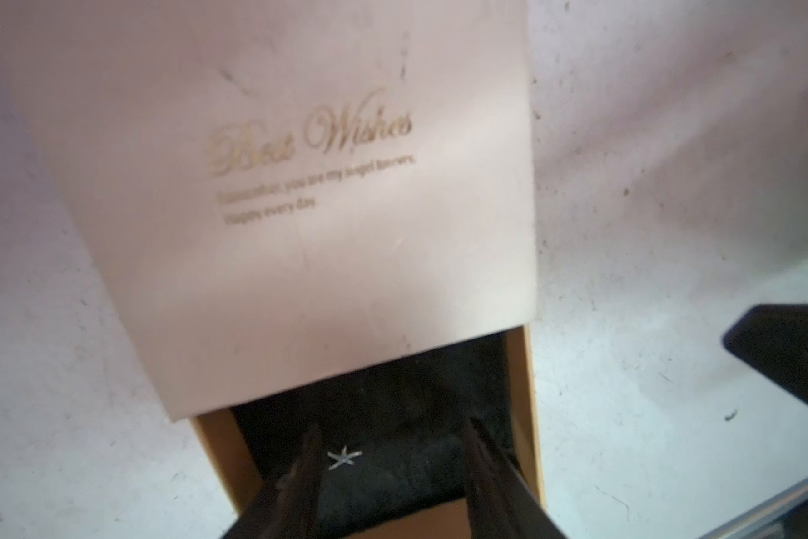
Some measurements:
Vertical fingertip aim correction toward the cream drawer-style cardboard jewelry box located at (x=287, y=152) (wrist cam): up
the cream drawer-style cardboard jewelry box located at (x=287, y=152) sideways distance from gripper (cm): left: 2.0
